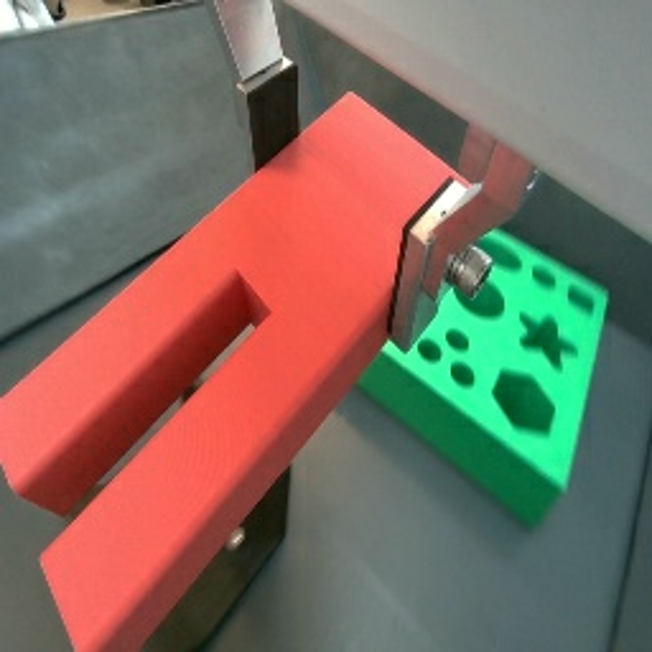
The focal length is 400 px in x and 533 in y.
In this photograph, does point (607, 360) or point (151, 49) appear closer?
point (607, 360)

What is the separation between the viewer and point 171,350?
0.428 ft

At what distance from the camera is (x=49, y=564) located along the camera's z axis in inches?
4.08

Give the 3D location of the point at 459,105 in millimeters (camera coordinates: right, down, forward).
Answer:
(26, -31, 74)

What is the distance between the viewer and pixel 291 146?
6.30 inches

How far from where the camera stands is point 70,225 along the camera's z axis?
41.1 cm

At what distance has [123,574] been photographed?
4.06 inches

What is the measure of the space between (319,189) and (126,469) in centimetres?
9.7

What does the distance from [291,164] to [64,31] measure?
0.43 m

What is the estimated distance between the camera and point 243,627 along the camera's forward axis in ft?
0.87

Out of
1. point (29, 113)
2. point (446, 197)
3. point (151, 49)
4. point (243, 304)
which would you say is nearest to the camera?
point (446, 197)

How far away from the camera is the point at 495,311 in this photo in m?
0.42

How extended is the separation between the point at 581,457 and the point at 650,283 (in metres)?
0.20

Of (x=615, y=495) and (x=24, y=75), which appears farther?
(x=24, y=75)

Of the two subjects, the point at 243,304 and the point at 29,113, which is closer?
the point at 243,304

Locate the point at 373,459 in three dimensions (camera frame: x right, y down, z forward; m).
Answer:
(0.047, 0.087, 0.346)

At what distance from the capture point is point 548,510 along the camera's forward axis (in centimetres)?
33.4

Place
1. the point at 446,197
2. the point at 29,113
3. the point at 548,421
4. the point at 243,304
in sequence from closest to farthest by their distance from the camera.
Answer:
the point at 446,197
the point at 243,304
the point at 548,421
the point at 29,113

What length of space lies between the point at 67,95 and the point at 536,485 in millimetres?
536

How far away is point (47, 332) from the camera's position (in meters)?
0.39

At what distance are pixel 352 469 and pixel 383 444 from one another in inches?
1.40

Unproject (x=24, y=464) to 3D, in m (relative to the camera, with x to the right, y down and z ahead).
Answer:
(-0.085, 0.030, 0.113)

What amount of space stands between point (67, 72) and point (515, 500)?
54.9 centimetres
